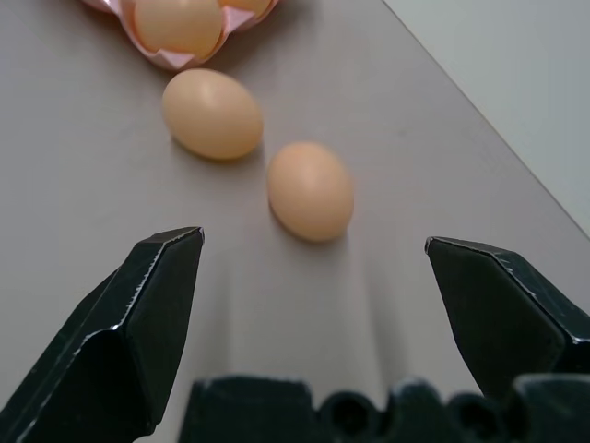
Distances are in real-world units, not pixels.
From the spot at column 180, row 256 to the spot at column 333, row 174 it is 9cm.
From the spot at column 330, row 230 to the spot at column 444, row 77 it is 20cm.
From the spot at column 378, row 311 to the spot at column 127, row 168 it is 13cm.
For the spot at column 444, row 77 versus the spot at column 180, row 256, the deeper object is the spot at column 444, row 77.
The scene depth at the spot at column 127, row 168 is 17cm.
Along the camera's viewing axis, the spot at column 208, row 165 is 18cm out.
